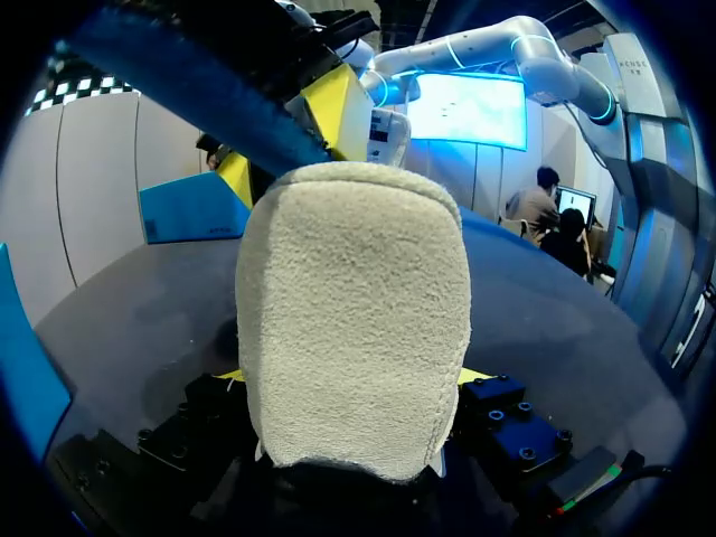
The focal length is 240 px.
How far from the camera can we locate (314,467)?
0.047 meters

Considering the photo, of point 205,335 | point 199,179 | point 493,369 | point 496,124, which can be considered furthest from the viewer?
point 496,124

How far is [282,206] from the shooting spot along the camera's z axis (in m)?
0.050

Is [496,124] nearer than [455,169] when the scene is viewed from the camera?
Yes

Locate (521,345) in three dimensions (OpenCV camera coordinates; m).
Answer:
(0.143, 0.061, 0.161)

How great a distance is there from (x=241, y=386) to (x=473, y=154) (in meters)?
2.327

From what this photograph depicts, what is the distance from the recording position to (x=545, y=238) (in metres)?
1.242

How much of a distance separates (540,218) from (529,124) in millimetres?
913

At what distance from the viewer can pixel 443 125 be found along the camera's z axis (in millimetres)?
1580

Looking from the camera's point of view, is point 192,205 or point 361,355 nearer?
point 361,355

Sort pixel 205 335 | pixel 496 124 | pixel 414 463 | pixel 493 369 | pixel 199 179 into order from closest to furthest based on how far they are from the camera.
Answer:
pixel 414 463
pixel 493 369
pixel 205 335
pixel 199 179
pixel 496 124

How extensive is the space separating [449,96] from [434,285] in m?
2.136

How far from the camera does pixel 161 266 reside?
0.302m

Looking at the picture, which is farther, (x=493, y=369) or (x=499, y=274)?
(x=499, y=274)

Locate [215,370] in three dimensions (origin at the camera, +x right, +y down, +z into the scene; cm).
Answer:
(-10.0, 6.9, 13.8)

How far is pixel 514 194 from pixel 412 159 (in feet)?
3.307

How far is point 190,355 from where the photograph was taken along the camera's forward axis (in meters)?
0.147

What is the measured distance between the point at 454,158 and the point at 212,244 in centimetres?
215.6

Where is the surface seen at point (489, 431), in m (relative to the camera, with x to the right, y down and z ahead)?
(0.036, 0.042, 0.045)

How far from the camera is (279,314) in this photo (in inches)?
2.05

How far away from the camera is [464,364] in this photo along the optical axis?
15.1 cm

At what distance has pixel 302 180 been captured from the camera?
2.03 inches

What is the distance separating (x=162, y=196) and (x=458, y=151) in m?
2.215
